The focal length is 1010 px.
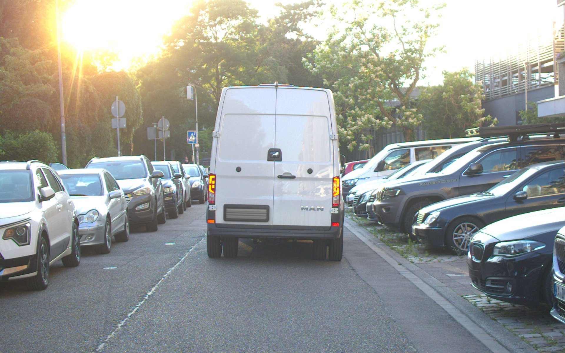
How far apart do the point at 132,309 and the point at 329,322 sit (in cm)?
205

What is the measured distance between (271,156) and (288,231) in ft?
3.47

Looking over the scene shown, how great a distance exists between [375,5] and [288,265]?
50.1m

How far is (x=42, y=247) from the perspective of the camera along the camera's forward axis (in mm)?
11398

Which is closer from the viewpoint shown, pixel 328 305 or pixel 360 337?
pixel 360 337

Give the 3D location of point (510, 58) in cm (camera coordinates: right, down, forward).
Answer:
(1752, -863, 7691)

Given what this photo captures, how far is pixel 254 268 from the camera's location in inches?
550

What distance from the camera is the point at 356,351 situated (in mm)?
7973

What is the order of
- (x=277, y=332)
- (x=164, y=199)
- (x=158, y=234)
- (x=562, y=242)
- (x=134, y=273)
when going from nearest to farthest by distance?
(x=562, y=242)
(x=277, y=332)
(x=134, y=273)
(x=158, y=234)
(x=164, y=199)

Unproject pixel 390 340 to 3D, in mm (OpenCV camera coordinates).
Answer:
(929, 1408, 8537)

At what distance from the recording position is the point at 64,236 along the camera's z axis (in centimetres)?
1288

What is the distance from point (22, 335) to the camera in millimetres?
8761

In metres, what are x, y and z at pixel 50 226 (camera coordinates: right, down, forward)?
(-2.67, 0.61, 11.69)

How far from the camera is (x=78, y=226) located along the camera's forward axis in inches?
552

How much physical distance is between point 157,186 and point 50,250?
33.1ft

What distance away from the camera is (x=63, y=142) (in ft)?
118

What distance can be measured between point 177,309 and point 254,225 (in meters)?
4.05

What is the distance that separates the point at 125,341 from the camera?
27.6 feet

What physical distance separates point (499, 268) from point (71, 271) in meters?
6.90

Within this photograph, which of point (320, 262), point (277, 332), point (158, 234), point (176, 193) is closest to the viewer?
point (277, 332)

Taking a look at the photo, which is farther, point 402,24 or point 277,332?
point 402,24

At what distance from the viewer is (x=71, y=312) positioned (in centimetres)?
1012

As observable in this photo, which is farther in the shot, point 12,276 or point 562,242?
point 12,276
